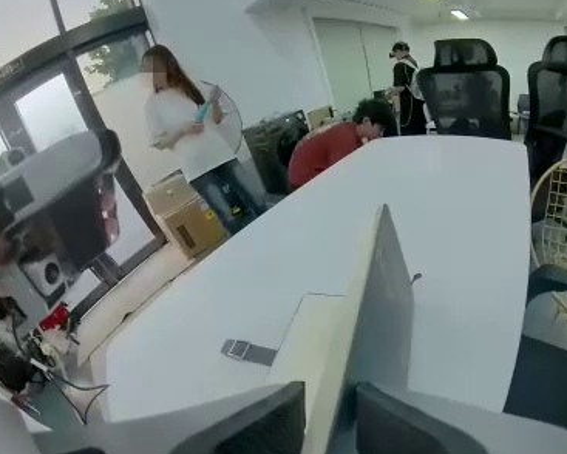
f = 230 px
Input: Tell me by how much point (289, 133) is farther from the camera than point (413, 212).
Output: about 2.28 metres
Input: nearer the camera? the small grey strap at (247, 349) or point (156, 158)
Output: the small grey strap at (247, 349)
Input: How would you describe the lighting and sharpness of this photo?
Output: The room is brightly lit, but the image is somewhat soft and blurry.
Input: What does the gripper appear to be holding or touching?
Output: A flat, pale, board-like object
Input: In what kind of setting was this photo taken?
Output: An office-like room with a large white table
